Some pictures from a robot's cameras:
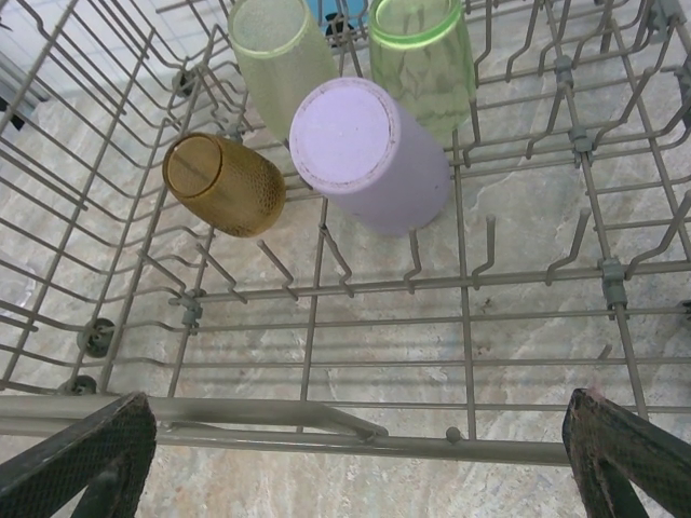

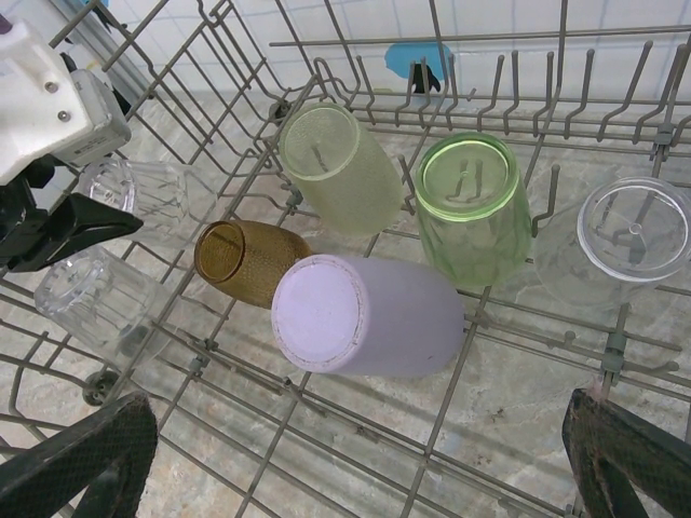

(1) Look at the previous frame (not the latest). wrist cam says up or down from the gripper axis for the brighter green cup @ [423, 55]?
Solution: up
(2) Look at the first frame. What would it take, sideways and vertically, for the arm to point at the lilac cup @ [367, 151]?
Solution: 0.5 cm to the right / 2.9 cm up
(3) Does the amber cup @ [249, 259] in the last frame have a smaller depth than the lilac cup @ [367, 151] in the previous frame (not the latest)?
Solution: no
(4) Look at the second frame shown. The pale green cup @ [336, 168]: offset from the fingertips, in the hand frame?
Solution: 1.4 cm to the left / 0.1 cm up / 22.0 cm forward
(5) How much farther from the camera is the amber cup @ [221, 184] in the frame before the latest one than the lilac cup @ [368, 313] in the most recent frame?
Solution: 8.2 cm
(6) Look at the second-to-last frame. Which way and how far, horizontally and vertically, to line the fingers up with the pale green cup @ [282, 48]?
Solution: 5.0 cm to the left / 7.6 cm up
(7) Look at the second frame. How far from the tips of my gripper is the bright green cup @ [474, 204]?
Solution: 18.8 cm
